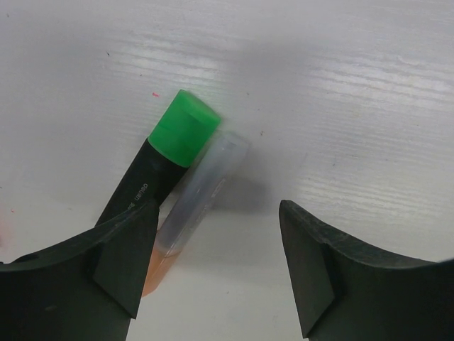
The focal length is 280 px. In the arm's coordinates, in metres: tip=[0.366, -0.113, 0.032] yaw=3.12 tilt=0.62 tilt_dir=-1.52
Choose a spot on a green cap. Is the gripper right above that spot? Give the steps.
Green cap: at (188, 123)
Spot straight below the gripper: (220, 195)
Error right in the picture ≈ -0.014 m
Error up in the picture ≈ 0.043 m
Picture right, in the arm's axes = (cos(yaw), sin(yaw)) = (cos(3.12), sin(3.12)) = (-1.000, 0.022)
Picture up, in the arm's axes = (-sin(yaw), cos(yaw)) = (-0.022, -1.000)
Move = error right * picture right + error up * picture up = -0.014 * (-1.000, 0.022) + 0.043 * (-0.022, -1.000) = (0.013, -0.043) m
New position = tip + move = (0.366, -0.113) + (0.013, -0.043) = (0.379, -0.156) m
Distance to move = sqrt(0.013^2 + (-0.043)^2) = 0.045 m
Lined up (within 0.02 m)? 0.045 >= 0.02, so no
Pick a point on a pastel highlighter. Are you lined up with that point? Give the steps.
Pastel highlighter: at (228, 152)
Spot straight below the gripper: (220, 195)
Error right in the picture ≈ 0.005 m
Error up in the picture ≈ 0.027 m
Picture right, in the arm's axes = (cos(yaw), sin(yaw)) = (cos(3.12), sin(3.12)) = (-1.000, 0.022)
Picture up, in the arm's axes = (-sin(yaw), cos(yaw)) = (-0.022, -1.000)
Move = error right * picture right + error up * picture up = 0.005 * (-1.000, 0.022) + 0.027 * (-0.022, -1.000) = (-0.006, -0.027) m
New position = tip + move = (0.366, -0.113) + (-0.006, -0.027) = (0.360, -0.140) m
Distance to move = sqrt((-0.006)^2 + (-0.027)^2) = 0.028 m
Lined up (within 0.02 m)? 0.028 >= 0.02, so no
